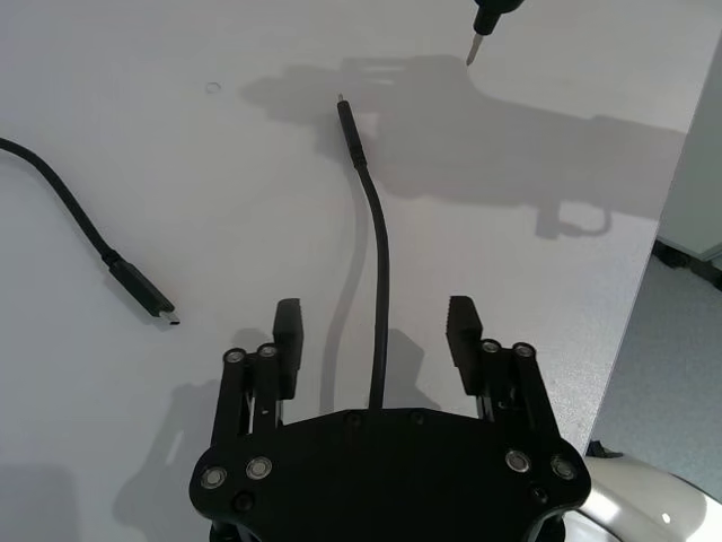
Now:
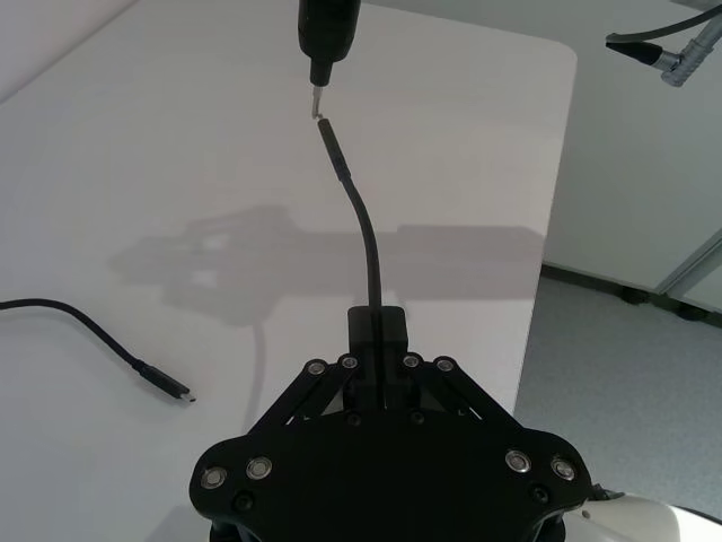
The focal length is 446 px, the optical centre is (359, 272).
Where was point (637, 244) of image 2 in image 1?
[699, 203]
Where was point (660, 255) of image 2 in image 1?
[721, 219]
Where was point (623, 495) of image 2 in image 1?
[622, 455]
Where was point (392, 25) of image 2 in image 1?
out of view
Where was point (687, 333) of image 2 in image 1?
[721, 307]
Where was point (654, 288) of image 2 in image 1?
[700, 254]
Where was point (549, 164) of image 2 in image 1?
[701, 53]
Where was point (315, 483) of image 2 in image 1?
on the gripper
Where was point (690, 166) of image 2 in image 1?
out of view
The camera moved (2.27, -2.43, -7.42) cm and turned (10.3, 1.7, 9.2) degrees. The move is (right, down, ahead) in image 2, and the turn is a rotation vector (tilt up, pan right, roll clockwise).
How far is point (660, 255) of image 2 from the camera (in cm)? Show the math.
In image 1: (721, 219)
Lens distortion: small
Corrected for the turn = (721, 219) rotated by (-10.3, -1.7, -9.2) degrees = (688, 245)
Disparity in x = 688 - 660 = 28 px
Pixels from centre = 688 - 359 = 329 px
Depth = (focal length × move right - pixels from centre × move ahead) / disparity = (446 × 2.27 - 329 × (-7.42)) / 28 = (1012.42 - (-2441.18)) / 28 = 3453.6 / 28 = 123.3 cm
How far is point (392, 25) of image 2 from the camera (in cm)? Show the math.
In image 1: out of view, so can't triangulate
Depth ≈ 50.8 cm
